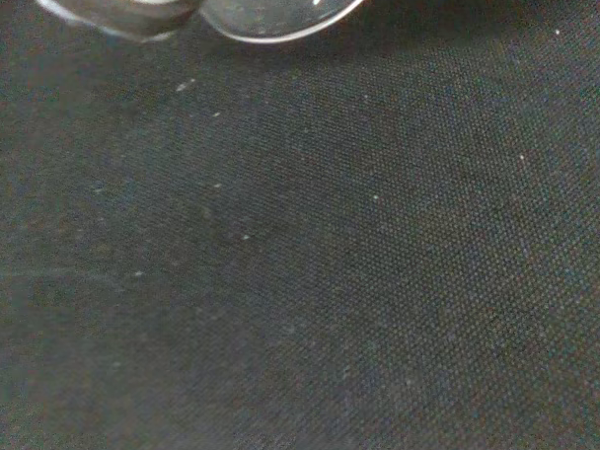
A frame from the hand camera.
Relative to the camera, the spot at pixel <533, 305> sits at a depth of 9.6 cm.
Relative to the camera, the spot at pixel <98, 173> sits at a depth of 13.7 cm.
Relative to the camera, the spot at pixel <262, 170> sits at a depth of 12.5 cm.
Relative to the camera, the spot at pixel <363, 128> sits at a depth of 12.3 cm.
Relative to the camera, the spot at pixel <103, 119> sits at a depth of 14.6 cm.
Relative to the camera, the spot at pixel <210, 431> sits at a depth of 10.0 cm.
